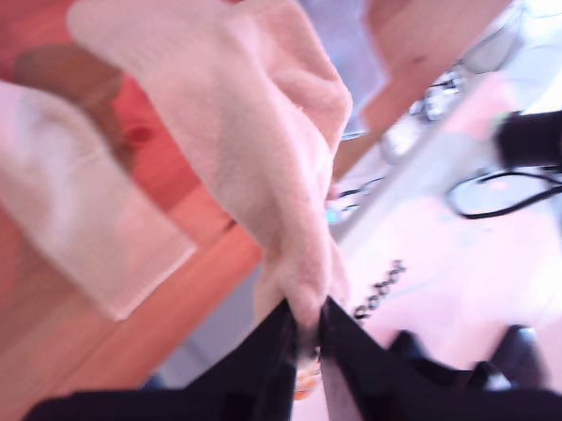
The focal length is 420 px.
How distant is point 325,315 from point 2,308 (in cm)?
23.7

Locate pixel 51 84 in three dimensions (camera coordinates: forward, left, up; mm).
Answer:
(266, 140, 77)

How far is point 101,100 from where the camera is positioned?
0.921 ft

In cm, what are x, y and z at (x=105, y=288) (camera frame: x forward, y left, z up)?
(29.2, 11.9, -5.3)

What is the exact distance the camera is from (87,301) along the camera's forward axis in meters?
0.29

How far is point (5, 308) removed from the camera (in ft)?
0.87

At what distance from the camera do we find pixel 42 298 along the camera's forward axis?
27.4 centimetres

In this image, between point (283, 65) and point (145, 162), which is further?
point (145, 162)

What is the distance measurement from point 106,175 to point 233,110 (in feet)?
0.59

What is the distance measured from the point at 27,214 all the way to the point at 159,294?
0.10m

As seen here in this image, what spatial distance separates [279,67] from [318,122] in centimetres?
2.5

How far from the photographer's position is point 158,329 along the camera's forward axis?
0.31 metres

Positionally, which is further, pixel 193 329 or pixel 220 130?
pixel 193 329

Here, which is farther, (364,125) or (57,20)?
(364,125)

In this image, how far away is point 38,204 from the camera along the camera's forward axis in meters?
0.27

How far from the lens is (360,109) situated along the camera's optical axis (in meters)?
0.38

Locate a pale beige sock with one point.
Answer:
(268,127)

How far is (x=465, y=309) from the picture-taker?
18.59 inches
